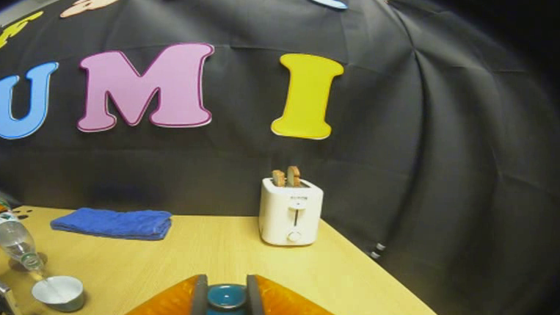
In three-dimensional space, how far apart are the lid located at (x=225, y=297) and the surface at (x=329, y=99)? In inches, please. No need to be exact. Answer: ~23 inches
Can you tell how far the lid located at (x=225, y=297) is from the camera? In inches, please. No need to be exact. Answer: ~4 inches
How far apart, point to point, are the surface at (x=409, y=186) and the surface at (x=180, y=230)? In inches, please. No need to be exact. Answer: ~29 inches
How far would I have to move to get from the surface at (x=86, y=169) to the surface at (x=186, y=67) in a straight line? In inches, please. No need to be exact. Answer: ~17 inches
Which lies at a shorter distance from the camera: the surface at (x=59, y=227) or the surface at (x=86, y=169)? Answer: the surface at (x=59, y=227)
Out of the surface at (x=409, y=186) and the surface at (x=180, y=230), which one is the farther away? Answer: the surface at (x=409, y=186)
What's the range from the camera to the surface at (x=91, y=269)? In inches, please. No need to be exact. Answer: ~9 inches
